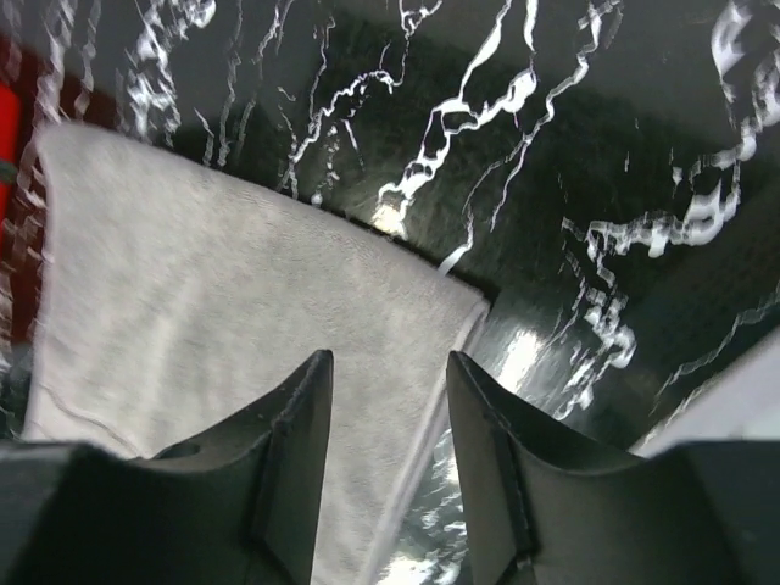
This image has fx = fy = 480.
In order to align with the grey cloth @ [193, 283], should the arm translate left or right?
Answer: left
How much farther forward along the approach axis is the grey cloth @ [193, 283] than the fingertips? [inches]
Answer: 5.8 inches
